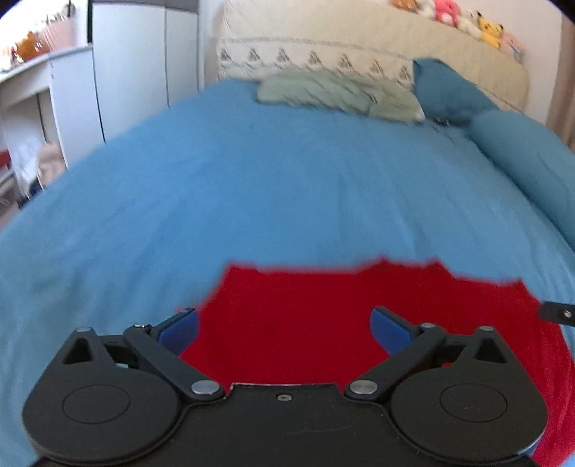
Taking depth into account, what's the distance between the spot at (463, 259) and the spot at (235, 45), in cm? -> 137.1 centimetres
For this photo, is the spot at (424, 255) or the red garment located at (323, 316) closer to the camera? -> The red garment located at (323, 316)
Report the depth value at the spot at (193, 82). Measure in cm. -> 122.9 centimetres
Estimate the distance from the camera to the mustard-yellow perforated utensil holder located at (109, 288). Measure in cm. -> This photo doesn't show any mustard-yellow perforated utensil holder.
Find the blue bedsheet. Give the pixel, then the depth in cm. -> (270, 187), 41.7 centimetres
